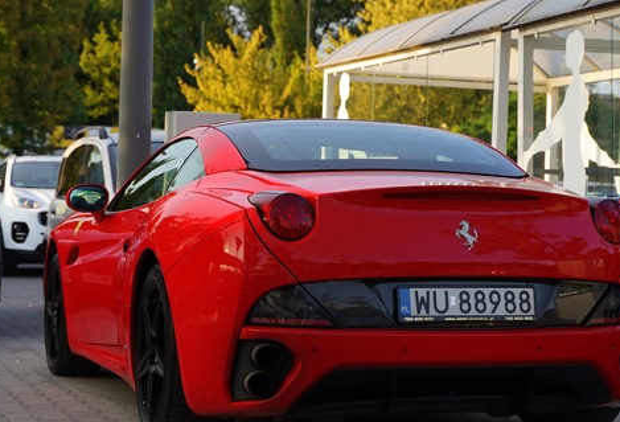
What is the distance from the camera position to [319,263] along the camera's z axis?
5492 mm

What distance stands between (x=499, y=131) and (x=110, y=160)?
14.8 feet

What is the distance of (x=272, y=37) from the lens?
7959 cm

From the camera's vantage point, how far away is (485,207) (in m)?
5.78

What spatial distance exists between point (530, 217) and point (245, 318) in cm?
117

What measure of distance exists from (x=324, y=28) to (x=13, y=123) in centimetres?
3767

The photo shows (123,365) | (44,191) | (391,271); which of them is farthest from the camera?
(44,191)

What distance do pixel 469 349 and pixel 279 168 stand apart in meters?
1.15

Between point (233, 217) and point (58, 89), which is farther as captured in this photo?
point (58, 89)

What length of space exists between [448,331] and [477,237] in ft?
1.25

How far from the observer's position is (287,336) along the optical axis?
5.49 m

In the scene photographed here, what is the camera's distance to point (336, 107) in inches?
888

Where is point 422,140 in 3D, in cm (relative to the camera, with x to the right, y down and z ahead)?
(50, -31, 682)

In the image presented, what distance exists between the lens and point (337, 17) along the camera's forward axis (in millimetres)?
75062

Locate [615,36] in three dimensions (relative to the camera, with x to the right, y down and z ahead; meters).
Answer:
(2.79, -1.60, 13.95)

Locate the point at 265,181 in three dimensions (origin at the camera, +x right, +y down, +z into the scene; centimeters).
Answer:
(-17, -11, 594)

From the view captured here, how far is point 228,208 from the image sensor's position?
5761mm

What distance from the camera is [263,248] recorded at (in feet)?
18.1

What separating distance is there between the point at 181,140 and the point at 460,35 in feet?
32.6

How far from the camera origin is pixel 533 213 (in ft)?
19.1

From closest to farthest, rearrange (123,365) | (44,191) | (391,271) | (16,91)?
(391,271)
(123,365)
(44,191)
(16,91)

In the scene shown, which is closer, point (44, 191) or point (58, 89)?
point (44, 191)
